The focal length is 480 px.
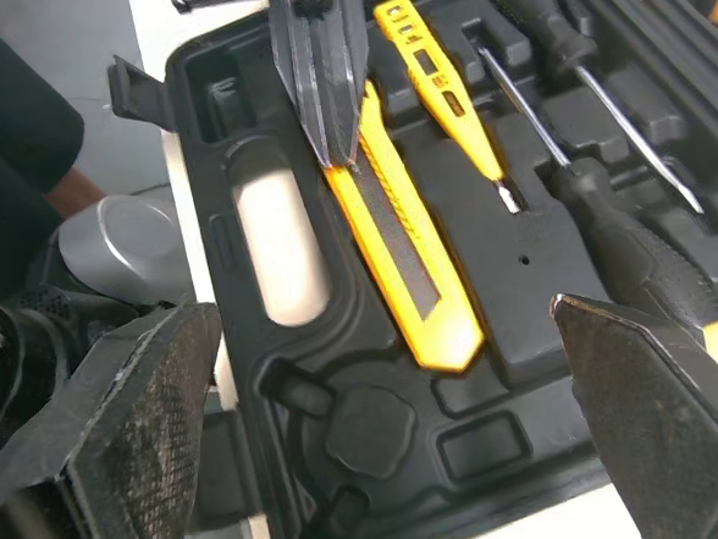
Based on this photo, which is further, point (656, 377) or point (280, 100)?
point (280, 100)

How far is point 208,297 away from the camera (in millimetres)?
190

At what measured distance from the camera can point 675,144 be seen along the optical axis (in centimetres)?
17.1

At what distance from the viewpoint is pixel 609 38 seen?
188 millimetres

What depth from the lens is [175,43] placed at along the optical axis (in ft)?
0.858

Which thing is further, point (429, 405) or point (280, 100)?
point (280, 100)

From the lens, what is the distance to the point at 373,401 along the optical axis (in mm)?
152

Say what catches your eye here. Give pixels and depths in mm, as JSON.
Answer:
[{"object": "yellow tester pen", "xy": [436, 66], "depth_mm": 198}]

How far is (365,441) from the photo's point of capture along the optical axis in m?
0.147

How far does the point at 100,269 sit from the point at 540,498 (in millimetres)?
317

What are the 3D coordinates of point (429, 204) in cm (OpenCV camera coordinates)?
(2.5, -2.3, 17.3)

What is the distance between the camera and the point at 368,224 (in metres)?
0.174

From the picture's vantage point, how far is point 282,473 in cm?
14.3

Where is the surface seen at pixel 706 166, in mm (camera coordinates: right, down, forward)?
(120, -35, 164)

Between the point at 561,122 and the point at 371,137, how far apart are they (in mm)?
71

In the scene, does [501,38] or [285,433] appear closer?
[285,433]

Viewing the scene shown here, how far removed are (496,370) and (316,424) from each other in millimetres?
60

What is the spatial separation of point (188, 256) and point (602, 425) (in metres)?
0.168
